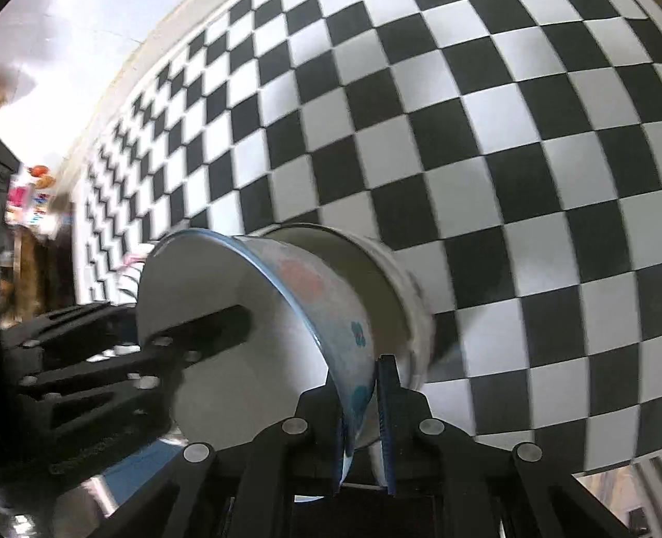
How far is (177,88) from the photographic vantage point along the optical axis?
34.4 cm

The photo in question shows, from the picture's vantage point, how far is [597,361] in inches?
5.96

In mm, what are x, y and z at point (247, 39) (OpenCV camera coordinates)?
(-99, -256, 280)

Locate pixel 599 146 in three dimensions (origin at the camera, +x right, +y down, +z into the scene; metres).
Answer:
(0.174, -0.084, 0.142)

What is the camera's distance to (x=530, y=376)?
17.4 cm

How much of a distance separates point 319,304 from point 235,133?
0.833ft

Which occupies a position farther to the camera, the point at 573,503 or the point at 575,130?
the point at 575,130

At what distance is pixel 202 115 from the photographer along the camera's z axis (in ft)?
1.03

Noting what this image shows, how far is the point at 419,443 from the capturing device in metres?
0.07

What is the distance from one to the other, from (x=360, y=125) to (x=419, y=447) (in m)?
0.22

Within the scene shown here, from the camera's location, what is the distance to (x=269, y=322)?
6.91 inches

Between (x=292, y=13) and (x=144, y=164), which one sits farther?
(x=144, y=164)

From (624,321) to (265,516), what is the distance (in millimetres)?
224

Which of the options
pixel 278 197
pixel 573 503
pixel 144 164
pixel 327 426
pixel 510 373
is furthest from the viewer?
pixel 144 164

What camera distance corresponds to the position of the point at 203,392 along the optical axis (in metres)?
0.16

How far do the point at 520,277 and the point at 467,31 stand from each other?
0.19 meters

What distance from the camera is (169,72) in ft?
1.17

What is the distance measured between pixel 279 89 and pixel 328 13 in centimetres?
9.0

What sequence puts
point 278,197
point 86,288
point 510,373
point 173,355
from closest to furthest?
1. point 173,355
2. point 510,373
3. point 278,197
4. point 86,288

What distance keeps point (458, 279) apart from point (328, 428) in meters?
0.15

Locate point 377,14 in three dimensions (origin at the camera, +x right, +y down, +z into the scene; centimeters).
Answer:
(3.4, -22.2, 20.9)

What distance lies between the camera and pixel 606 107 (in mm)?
133

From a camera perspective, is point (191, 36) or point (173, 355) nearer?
point (173, 355)
